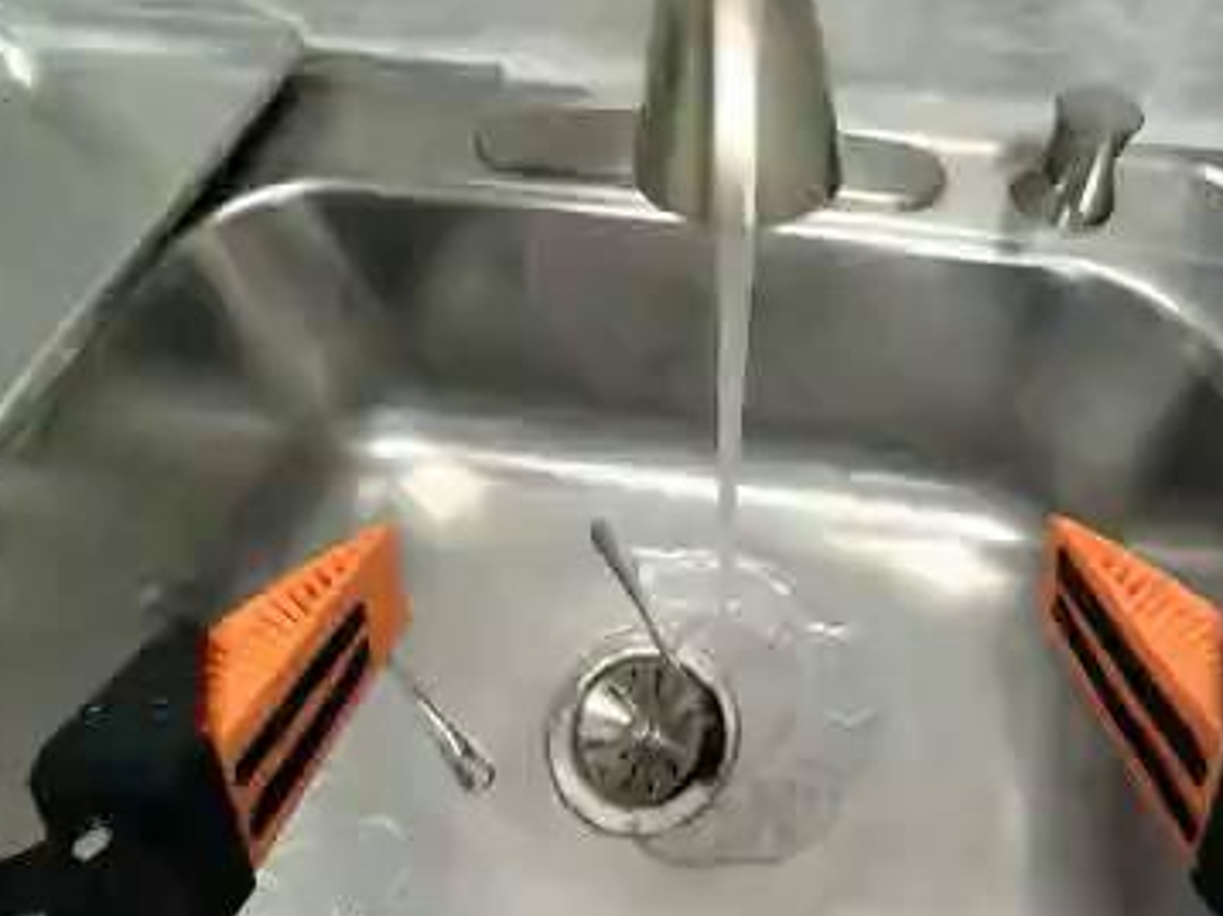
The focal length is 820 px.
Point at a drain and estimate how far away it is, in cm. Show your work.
Position in the image: (643, 729)
Edges: (578, 680), (703, 806)
Apparent size = sqrt((703 - 578)^2 + (806 - 680)^2) = 177 px
Actual size ≈ 10.2 cm
Distance = focal length * actual size / apparent size = 820 * 10.2 / 177 = 47.3 cm
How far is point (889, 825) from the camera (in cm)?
45.3
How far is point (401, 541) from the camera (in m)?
0.537
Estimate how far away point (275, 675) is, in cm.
13.1
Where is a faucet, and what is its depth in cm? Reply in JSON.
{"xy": [736, 135], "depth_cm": 18.9}
